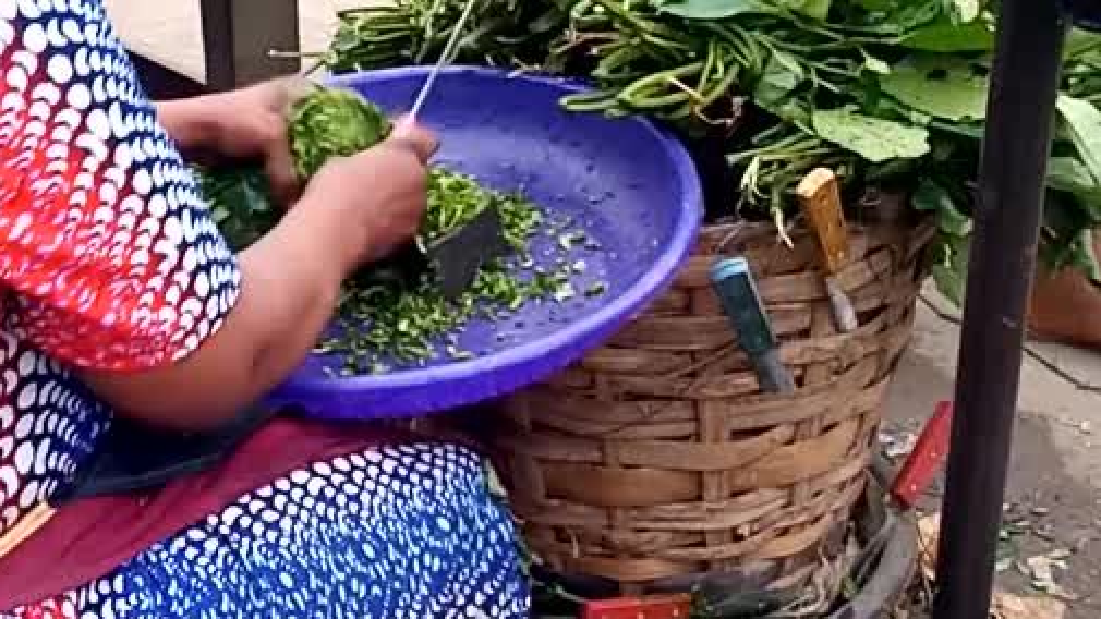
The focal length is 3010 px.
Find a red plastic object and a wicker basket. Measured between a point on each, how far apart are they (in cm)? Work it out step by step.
Red plastic object: at (925, 456), depth ≈ 310.9 cm
Wicker basket: at (709, 423), depth ≈ 285.9 cm
Difference in the image plane ≈ 25.0 cm
Depth difference = 310.9 − 285.9 = 25.0 cm
Distance = √(difference in the image plane² + depth difference²) = √(25.0² + 25.0²) = 35.4 cm
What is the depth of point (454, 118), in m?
2.944
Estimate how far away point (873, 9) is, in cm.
283.1
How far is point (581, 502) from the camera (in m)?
2.940
